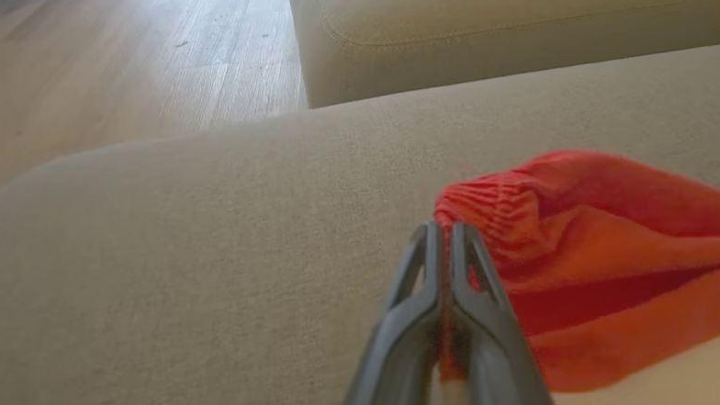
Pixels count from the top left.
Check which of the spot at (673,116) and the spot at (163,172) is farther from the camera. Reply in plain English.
Ranking the spot at (673,116) and the spot at (163,172) by depth, the farther comes out as the spot at (163,172).
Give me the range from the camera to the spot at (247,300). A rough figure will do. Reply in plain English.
Along the camera's viewing axis, the spot at (247,300) is 23 centimetres out.
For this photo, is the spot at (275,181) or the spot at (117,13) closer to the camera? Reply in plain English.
Comparing the spot at (275,181) with the spot at (117,13), the nearer to the camera is the spot at (275,181).
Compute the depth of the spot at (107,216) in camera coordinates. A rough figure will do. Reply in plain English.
From the look of it, the spot at (107,216) is 29 centimetres from the camera.
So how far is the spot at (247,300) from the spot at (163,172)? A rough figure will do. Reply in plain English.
The spot at (163,172) lies at a distance from the spot at (247,300) of about 13 centimetres.
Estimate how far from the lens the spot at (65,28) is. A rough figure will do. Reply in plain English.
The spot at (65,28) appears at a camera distance of 138 centimetres.
